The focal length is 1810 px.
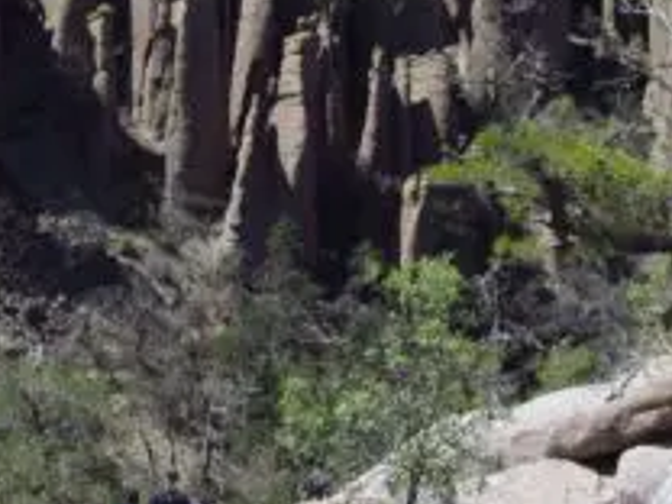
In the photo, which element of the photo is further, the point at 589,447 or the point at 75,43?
the point at 75,43

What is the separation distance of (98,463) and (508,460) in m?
21.2

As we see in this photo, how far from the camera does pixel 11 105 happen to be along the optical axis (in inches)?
2097

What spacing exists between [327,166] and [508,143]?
144 ft

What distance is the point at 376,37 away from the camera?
195 feet

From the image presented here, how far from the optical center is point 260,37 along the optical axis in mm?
54226

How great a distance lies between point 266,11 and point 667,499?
43.7 meters

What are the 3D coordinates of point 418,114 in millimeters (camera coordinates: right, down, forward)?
(2535, -4281, 56821)

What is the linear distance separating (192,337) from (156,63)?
1064 centimetres

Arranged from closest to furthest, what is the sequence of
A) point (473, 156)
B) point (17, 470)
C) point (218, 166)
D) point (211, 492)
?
point (473, 156) < point (17, 470) < point (211, 492) < point (218, 166)

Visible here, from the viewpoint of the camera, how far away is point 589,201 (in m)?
11.6

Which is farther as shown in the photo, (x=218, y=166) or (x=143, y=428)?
(x=218, y=166)

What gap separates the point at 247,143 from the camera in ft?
172

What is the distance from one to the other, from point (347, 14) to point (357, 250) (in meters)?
9.80

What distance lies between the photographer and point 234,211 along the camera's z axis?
5128 cm

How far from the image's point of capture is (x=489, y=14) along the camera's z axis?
61136 millimetres

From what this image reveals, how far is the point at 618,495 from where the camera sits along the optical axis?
525 inches

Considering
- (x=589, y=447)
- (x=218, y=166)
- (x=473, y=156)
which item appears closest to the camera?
(x=473, y=156)

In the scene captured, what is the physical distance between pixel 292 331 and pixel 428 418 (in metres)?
33.8

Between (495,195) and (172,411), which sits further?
(172,411)

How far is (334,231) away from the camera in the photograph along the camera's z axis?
5436 centimetres

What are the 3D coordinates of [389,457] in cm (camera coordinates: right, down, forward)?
(36, 143, 1273)

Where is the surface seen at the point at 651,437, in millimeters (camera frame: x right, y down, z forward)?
(2490, 1477, 14790)
